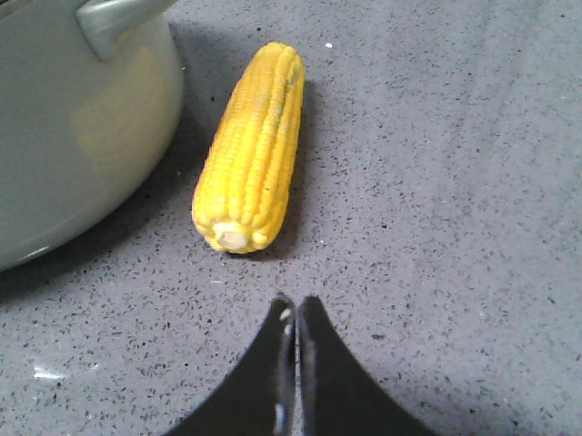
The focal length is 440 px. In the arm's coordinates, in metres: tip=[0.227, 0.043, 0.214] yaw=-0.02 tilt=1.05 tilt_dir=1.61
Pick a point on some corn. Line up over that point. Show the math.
Corn: at (241, 194)
Where the gripper would land: (321, 427)
Error right in the picture ≈ -0.030 m
Error up in the picture ≈ 0.094 m
Picture right, in the arm's axes = (cos(yaw), sin(yaw)) = (cos(-0.02), sin(-0.02)) = (1.000, -0.020)
Picture up, in the arm's axes = (-sin(yaw), cos(yaw)) = (0.020, 1.000)
Move = error right × picture right + error up × picture up = -0.030 × (1.000, -0.020) + 0.094 × (0.020, 1.000) = (-0.028, 0.095) m
Goal = tip + move = (0.227, 0.043) + (-0.028, 0.095) = (0.199, 0.138) m
Length of the move = √((-0.028)² + 0.095²) = 0.099 m
Lined up before moving (within 0.02 m)? 0.099 ≥ 0.02, so no
